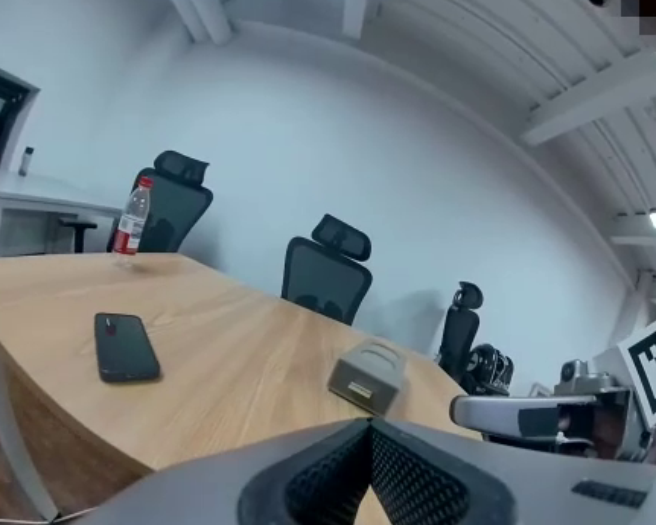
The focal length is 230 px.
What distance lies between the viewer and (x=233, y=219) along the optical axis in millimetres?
1728

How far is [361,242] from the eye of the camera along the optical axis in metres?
1.314

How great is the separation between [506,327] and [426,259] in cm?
105.5

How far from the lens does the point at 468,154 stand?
169.6 centimetres

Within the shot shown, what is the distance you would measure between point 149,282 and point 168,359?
324 mm

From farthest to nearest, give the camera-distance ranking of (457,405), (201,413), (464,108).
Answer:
(464,108)
(201,413)
(457,405)

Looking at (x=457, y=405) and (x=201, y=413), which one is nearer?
(x=457, y=405)

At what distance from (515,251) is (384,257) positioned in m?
1.252

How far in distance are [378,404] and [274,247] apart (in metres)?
1.516

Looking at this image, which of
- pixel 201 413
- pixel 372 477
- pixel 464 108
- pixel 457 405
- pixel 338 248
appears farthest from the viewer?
pixel 464 108

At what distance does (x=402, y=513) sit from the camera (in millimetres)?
52

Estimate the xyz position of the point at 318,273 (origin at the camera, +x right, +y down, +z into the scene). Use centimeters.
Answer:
(-4.9, 5.5, 122.5)

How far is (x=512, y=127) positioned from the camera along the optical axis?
157.4 centimetres

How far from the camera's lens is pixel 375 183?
67.56 inches

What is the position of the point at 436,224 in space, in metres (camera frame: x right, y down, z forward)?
(0.842, -0.326, 1.714)

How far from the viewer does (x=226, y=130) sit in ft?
5.638

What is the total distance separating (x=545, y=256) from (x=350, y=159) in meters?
2.039

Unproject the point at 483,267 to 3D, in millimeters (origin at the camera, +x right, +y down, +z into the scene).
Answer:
(1313, -5, 1702)

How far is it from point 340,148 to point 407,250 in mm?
927

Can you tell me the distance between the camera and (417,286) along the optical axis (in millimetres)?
1713

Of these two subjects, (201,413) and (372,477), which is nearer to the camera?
(372,477)

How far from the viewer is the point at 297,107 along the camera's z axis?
5.614 ft
